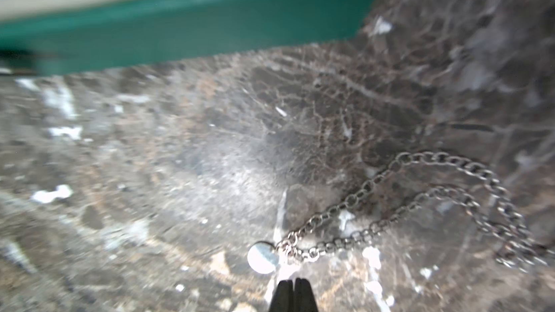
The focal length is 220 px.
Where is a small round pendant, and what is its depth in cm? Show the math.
Location: (263, 257)
Endpoints: (248, 250), (277, 264)
Apparent size = √((277 - 248)² + (264 - 250)²) = 32 px
Actual size ≈ 1.8 cm
Distance from the camera = focal length × actual size / apparent size = 220 × 1.8 / 32 = 12.4 cm
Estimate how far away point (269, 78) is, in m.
0.10
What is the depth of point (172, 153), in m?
0.12
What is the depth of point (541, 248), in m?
0.10
